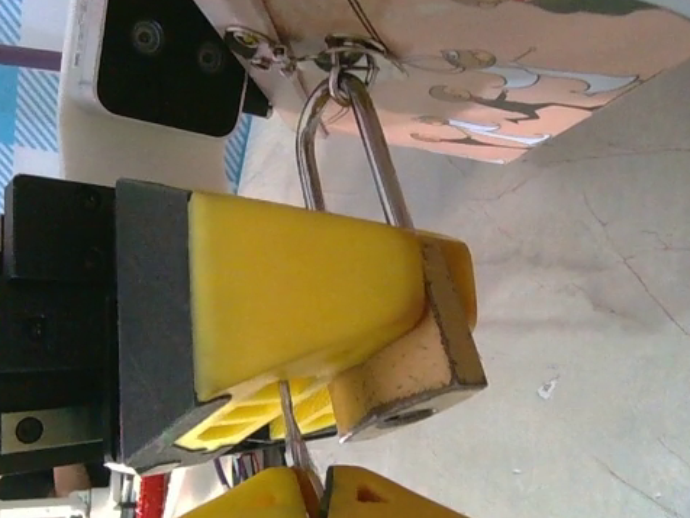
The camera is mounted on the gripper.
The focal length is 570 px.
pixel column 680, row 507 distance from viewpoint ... 157mm
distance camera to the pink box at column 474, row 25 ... 103mm
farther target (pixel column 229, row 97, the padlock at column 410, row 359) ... Pixel column 229, row 97
